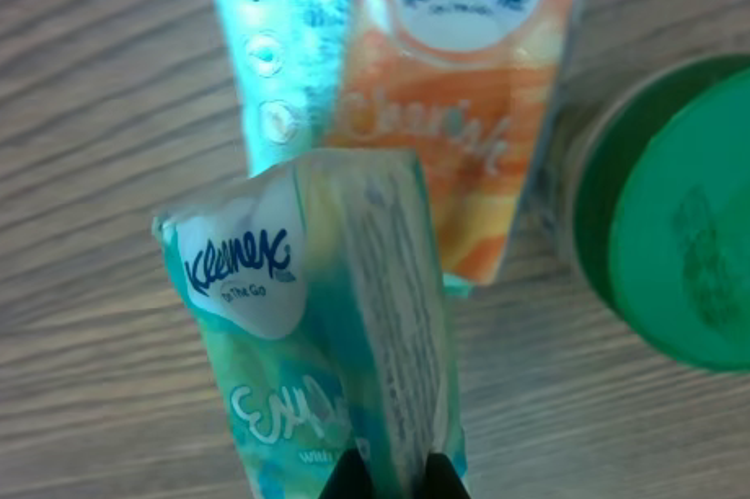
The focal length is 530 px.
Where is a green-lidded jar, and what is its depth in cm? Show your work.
Position in the image: (744, 207)
Endpoints: (744, 56), (744, 369)
Size in the image = 369 - 56 = 313 px
Real size ≈ 6.4 cm
Depth = focal length · real size / size in the image = 530 · 6.4 / 313 = 10.8 cm
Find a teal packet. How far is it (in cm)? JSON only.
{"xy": [302, 253], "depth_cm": 7.9}
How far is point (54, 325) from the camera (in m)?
0.20
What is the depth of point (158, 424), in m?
0.22
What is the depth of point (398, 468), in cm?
8.1
